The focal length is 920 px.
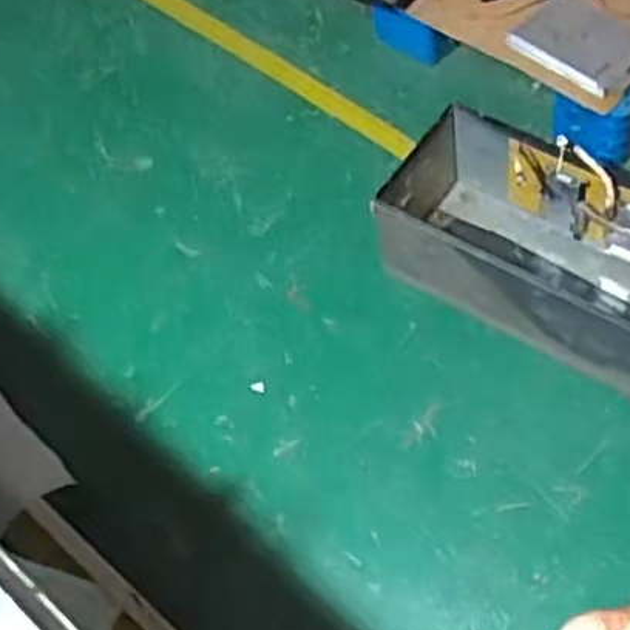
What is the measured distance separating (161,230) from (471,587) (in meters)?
0.84

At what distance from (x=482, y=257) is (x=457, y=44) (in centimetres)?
52.3

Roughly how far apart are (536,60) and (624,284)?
0.43 meters

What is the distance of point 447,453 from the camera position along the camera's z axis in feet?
4.80

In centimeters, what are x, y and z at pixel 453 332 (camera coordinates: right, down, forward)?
(24.0, 3.0, 155.7)

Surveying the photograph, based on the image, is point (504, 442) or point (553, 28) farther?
point (553, 28)

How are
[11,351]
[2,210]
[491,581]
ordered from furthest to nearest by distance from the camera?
1. [2,210]
2. [11,351]
3. [491,581]

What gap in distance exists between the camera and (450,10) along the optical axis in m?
1.71

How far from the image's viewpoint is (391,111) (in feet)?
5.96

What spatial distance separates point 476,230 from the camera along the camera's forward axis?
1.67 metres

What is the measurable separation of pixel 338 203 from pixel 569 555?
77.4 centimetres

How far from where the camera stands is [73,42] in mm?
2022

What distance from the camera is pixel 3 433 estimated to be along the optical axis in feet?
4.74

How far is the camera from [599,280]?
1.59 m

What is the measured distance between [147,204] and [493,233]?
25.26 inches

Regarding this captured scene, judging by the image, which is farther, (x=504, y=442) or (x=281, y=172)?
(x=281, y=172)

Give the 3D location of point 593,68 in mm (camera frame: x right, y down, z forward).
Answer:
(510, -450, 1631)

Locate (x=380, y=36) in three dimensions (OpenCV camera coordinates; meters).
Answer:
(0.135, -0.548, 1.819)

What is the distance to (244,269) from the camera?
1681 mm

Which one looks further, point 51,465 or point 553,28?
point 553,28

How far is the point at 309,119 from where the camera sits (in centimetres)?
187.3

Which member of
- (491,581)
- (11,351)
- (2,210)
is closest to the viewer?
(491,581)

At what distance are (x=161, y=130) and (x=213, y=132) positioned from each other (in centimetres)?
10.0
